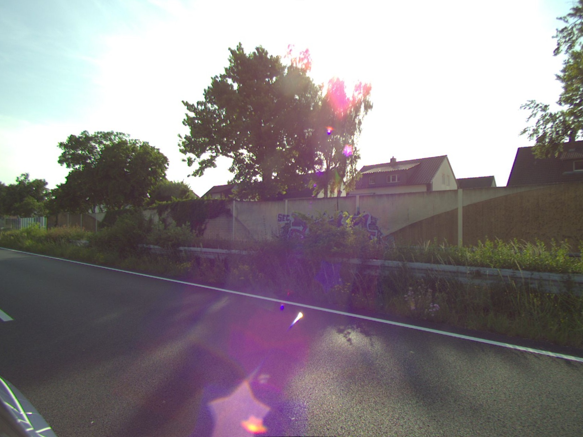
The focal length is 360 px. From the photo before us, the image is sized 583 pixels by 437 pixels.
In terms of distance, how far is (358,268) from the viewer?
726 centimetres

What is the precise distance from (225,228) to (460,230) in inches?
747

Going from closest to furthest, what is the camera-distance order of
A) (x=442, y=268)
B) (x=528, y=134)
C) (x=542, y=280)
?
(x=542, y=280), (x=442, y=268), (x=528, y=134)

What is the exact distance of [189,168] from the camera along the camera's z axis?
33.9 metres

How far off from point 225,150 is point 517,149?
30.8m

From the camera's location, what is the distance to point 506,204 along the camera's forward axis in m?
16.4

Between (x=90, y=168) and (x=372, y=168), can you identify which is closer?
(x=372, y=168)

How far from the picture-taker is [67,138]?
52.8 m

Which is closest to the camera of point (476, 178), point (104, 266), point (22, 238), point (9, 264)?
point (104, 266)

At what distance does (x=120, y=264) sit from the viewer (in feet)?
43.6

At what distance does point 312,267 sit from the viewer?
8.07 metres

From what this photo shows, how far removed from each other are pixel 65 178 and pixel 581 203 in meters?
69.0

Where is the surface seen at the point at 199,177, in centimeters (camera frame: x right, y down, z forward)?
(-797, -347, 3183)

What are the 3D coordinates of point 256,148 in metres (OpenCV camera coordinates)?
(-3.01, -5.81, 31.30)

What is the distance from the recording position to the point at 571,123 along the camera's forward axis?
1983 centimetres

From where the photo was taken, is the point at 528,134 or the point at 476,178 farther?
the point at 476,178

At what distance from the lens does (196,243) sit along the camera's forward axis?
1178cm

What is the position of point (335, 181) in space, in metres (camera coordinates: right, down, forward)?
(3.61, -2.93, 29.76)

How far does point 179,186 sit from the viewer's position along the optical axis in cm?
4639

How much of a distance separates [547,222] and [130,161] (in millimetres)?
50501

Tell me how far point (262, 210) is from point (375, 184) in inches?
848

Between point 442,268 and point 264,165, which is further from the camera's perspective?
point 264,165

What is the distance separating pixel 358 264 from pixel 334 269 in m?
0.53
